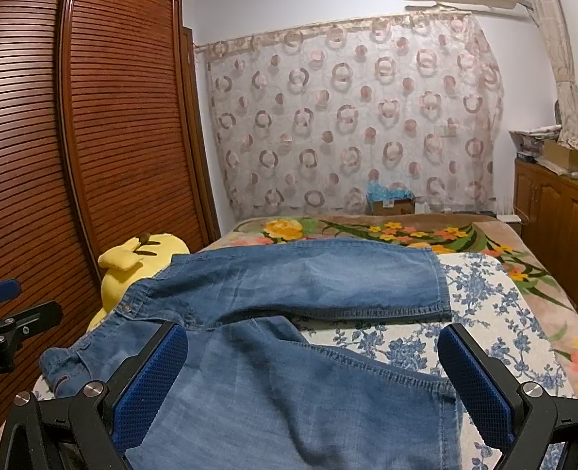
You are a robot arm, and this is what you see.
does pixel (293, 74) exceed 4 m in distance from the camera No
does pixel (478, 112) exceed 1 m in distance from the camera Yes
does pixel (224, 194) exceed 4 m in distance from the camera No
does pixel (134, 27) exceed 0.47 m in distance from the camera Yes
does pixel (297, 64) exceed 4.1 m in distance from the camera No
does pixel (201, 365) exceed 0.1 m in distance from the camera Yes
What depth would a depth sensor at the camera report for pixel (412, 159) in metres? Around 1.90 m
Length of the straight line joining pixel (293, 74) and pixel (478, 112) in metres? Around 1.32 m
